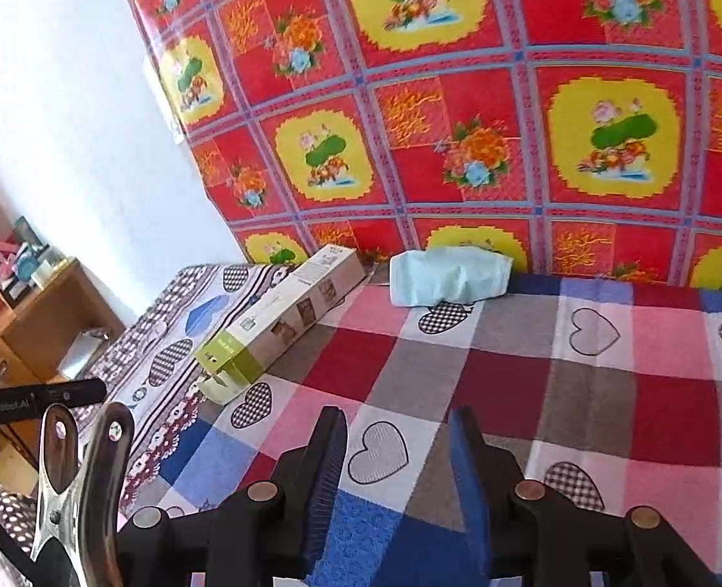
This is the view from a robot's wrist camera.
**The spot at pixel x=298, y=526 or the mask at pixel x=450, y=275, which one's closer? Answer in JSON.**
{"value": "spot at pixel x=298, y=526"}

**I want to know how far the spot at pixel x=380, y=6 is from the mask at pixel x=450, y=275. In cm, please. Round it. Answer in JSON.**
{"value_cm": 26}

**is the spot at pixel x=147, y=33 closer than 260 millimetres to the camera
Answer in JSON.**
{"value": false}

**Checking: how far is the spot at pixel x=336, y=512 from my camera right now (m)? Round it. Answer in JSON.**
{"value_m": 0.25}

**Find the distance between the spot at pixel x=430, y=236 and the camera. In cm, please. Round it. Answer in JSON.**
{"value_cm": 42}

